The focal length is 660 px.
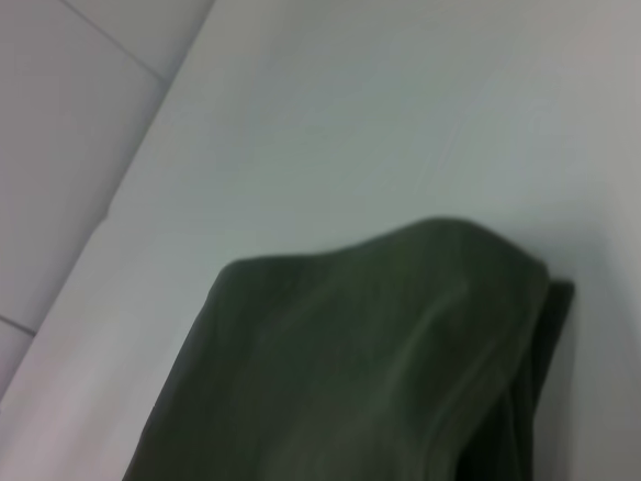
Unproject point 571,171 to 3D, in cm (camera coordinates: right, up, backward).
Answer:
(11.7, 3.2, -30.9)

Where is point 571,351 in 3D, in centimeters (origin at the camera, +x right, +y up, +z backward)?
(9.8, -4.4, -25.8)

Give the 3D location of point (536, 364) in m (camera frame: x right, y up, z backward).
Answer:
(0.086, -0.049, -0.264)

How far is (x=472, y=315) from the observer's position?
25.5cm

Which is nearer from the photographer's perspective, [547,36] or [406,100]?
[547,36]

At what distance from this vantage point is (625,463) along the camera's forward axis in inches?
8.69

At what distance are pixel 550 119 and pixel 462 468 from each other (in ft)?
0.62

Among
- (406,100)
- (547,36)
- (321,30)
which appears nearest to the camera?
(547,36)

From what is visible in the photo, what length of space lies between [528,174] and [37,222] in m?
0.65

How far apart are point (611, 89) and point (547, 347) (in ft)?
0.45

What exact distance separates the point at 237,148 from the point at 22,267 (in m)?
0.34

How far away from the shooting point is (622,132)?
0.30 metres

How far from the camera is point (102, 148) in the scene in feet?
2.86

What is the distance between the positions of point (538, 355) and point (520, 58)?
0.19 m

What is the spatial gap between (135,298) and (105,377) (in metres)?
0.08

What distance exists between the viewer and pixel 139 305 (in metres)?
0.60

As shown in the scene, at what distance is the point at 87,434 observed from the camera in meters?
0.54

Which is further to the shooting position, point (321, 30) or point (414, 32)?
point (321, 30)

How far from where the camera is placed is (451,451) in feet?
0.76

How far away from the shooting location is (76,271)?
31.26 inches

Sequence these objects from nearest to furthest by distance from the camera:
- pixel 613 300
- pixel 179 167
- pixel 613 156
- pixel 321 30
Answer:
pixel 613 300, pixel 613 156, pixel 321 30, pixel 179 167

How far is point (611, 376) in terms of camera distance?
0.24 meters
